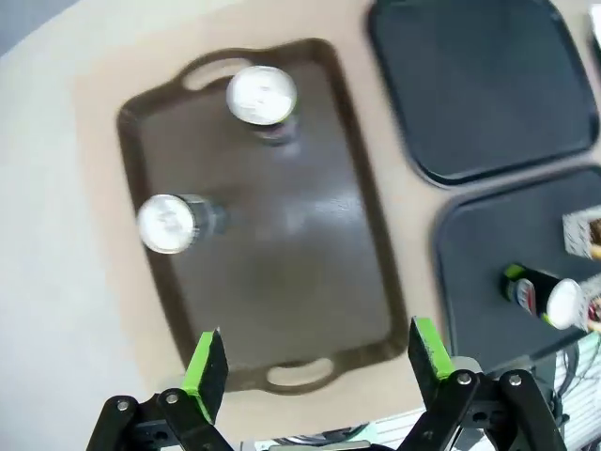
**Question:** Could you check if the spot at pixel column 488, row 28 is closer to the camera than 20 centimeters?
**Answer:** No.

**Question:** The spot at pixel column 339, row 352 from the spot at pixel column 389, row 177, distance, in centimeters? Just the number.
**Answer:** 22.5

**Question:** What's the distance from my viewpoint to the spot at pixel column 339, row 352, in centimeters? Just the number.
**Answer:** 40.9

